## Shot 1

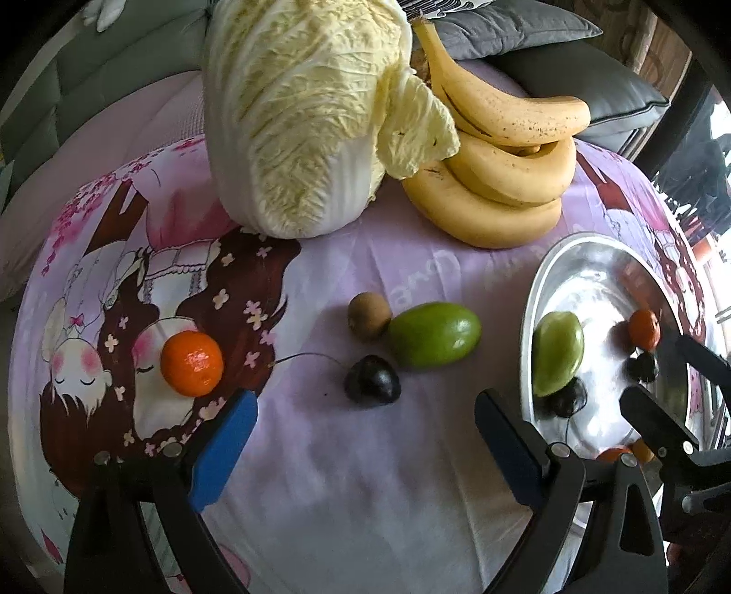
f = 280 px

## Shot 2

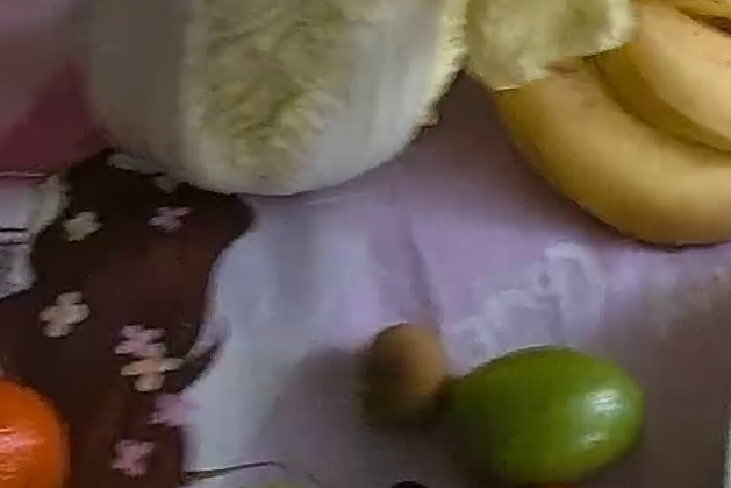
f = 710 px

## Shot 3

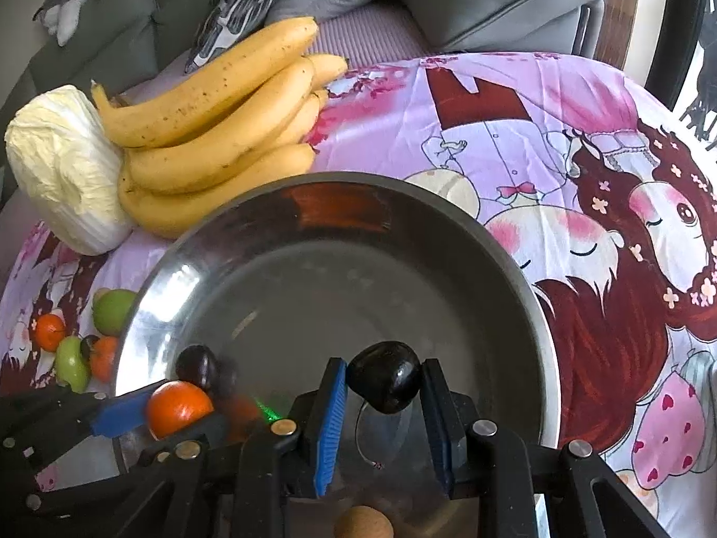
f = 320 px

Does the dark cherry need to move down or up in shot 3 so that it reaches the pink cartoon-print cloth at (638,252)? up
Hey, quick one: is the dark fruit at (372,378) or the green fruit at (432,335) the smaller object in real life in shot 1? the dark fruit
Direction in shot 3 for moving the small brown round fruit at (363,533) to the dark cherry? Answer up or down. up
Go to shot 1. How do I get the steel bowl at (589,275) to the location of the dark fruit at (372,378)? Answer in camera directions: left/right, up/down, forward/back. left: 19.2 centimetres, down: 6.7 centimetres, back: 4.1 centimetres
